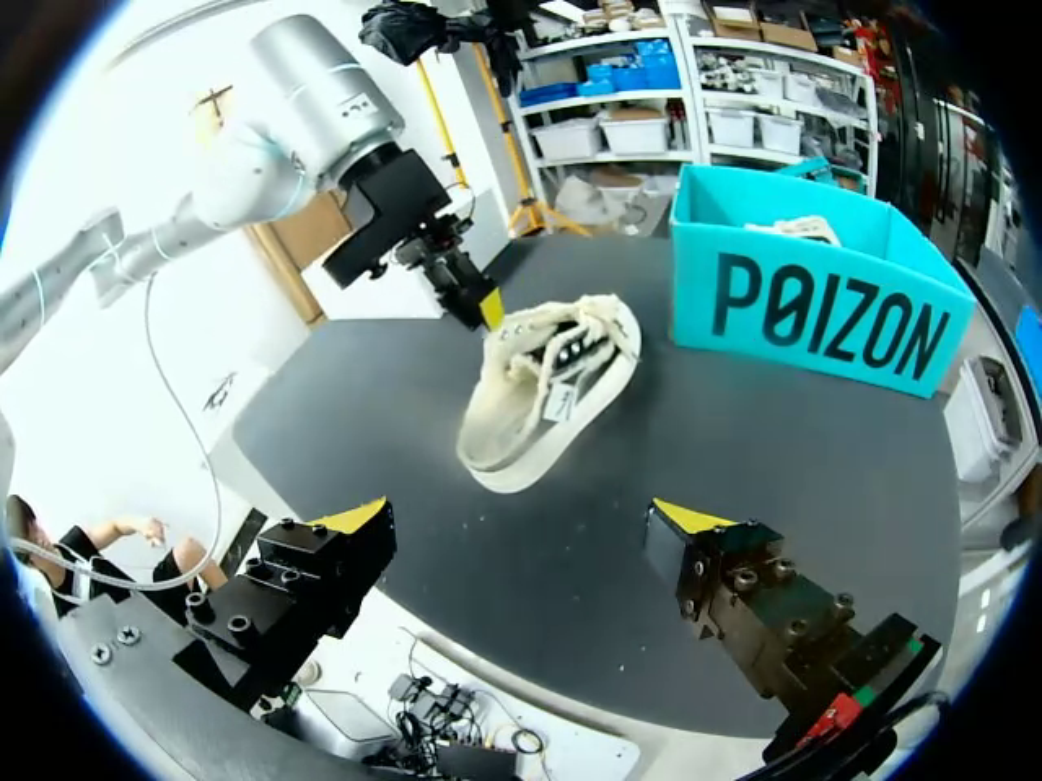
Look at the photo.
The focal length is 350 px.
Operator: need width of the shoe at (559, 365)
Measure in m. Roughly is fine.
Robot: about 0.12 metres
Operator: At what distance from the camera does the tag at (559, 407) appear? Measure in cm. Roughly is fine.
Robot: about 31 centimetres
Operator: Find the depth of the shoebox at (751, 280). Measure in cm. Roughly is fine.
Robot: about 27 centimetres
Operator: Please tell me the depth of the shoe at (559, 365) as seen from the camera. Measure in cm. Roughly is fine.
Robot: about 31 centimetres
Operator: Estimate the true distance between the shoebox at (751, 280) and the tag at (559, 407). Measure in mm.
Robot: about 229 millimetres
